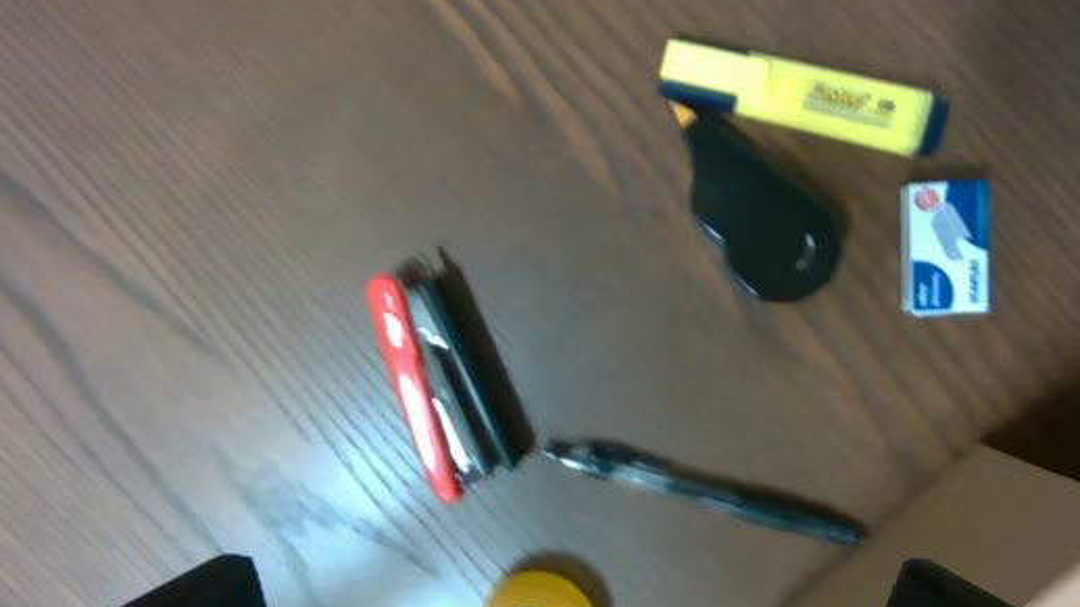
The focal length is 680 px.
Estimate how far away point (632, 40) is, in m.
0.290
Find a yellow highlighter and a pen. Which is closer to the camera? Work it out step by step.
Yellow highlighter: at (851, 107), depth ≈ 26.9 cm
Pen: at (601, 459), depth ≈ 30.2 cm
Depths: 26.9 < 30.2
Answer: yellow highlighter
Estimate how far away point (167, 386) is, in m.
0.326
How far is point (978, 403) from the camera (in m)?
0.288
